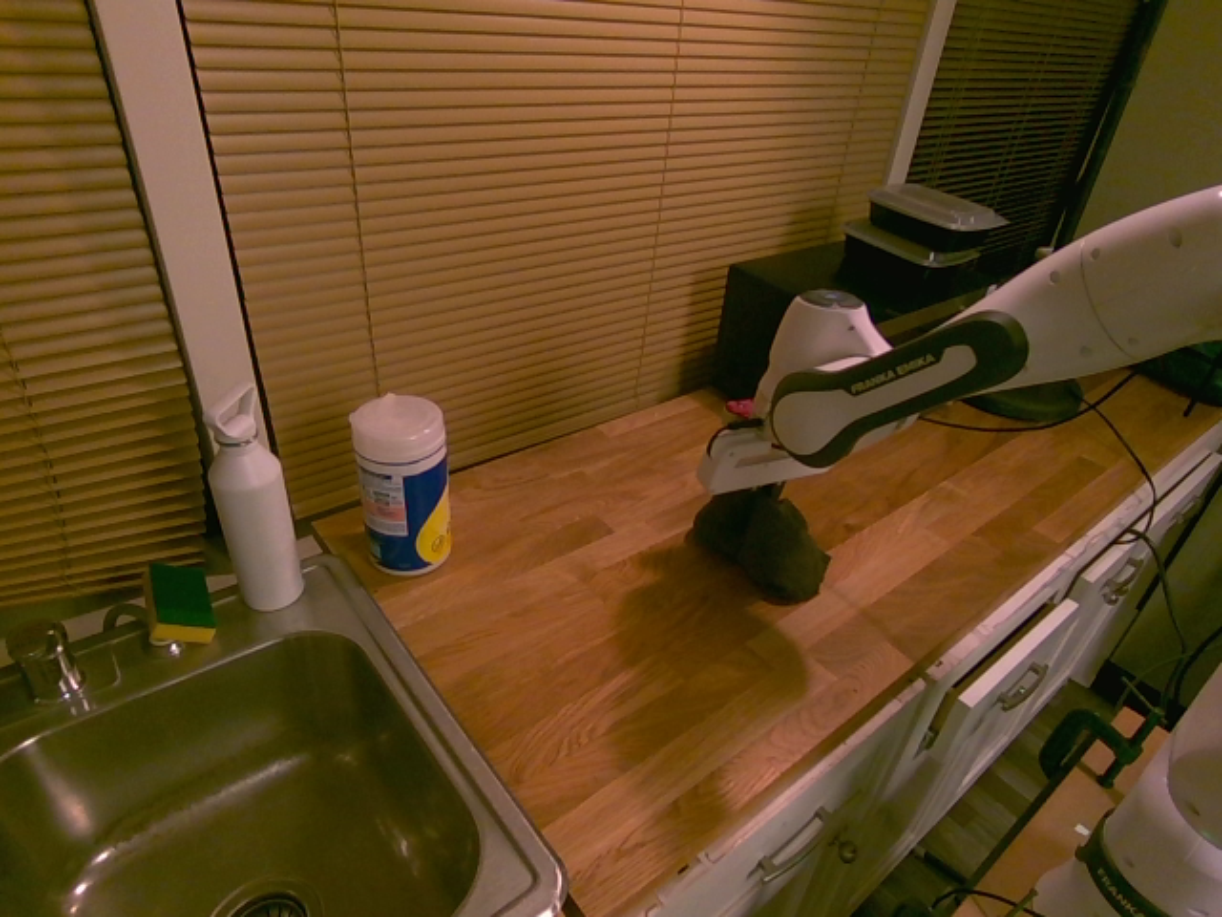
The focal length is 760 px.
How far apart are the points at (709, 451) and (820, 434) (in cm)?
18.6
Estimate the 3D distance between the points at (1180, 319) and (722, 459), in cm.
45.3
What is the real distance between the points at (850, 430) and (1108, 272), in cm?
23.5
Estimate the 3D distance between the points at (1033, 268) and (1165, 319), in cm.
10.7
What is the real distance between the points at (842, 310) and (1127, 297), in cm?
27.7
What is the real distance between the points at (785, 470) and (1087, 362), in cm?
39.7
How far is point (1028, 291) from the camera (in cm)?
60.7
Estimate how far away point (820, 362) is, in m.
0.820
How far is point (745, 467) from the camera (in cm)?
91.4
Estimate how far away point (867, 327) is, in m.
0.798
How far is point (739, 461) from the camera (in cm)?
90.6
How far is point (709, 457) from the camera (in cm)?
90.4
